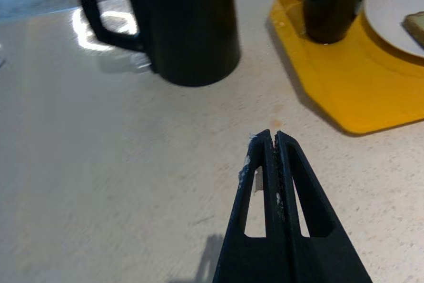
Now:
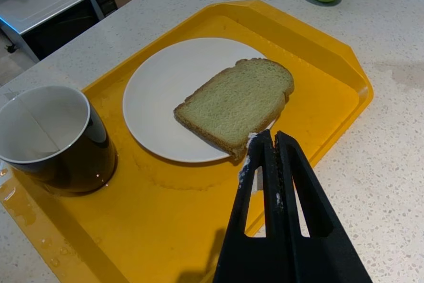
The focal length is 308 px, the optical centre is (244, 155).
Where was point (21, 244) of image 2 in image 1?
[91, 212]
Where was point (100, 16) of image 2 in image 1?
hidden
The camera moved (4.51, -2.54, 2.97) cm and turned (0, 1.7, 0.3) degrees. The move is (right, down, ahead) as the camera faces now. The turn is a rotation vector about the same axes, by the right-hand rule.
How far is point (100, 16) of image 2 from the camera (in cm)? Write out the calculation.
Same point in image 1: hidden, so can't triangulate
Depth by eye ~ 169.8 cm
